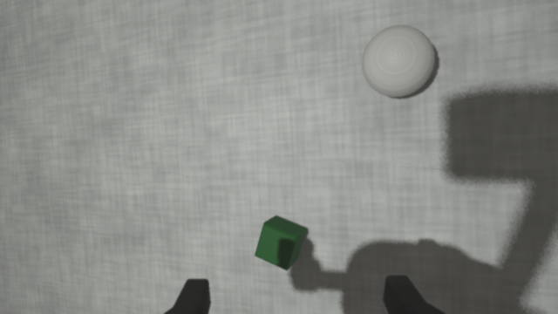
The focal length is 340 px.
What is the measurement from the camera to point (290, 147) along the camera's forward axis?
0.865 ft

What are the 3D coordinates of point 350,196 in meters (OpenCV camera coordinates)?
(0.052, 0.029, 0.249)

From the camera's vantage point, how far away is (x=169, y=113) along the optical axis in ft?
0.99

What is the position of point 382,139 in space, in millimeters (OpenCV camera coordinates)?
(72, -12, 239)

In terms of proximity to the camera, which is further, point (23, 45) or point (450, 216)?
point (23, 45)

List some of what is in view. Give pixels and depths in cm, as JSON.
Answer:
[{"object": "cube", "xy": [280, 242], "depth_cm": 24.2}, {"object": "ball", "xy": [398, 61], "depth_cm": 19.2}]

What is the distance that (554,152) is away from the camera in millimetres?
203

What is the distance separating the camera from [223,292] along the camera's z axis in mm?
293

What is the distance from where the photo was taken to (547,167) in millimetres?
205

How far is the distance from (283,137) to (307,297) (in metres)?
0.13

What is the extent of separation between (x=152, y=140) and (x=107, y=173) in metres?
0.06

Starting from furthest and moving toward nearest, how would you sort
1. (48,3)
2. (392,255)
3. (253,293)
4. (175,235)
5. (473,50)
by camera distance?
(48,3), (175,235), (253,293), (392,255), (473,50)

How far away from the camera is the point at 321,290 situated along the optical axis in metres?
0.26

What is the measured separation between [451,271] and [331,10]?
0.652 ft

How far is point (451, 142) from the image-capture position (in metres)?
0.22

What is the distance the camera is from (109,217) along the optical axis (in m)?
0.34

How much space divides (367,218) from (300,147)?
71 mm

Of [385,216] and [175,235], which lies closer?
[385,216]
